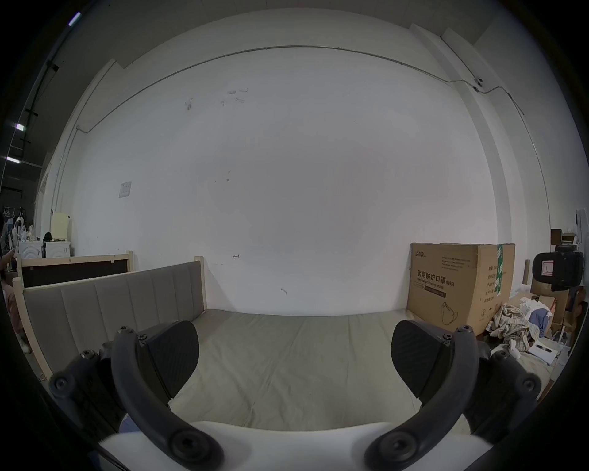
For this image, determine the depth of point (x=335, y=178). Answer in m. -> Maybe 1.142 meters.
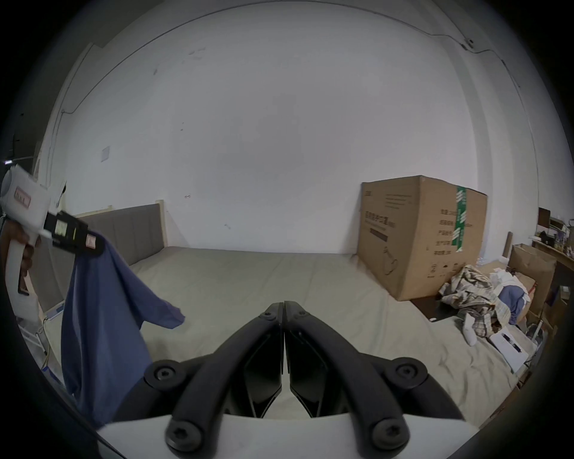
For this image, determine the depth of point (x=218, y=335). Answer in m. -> Maybe 0.412 meters.
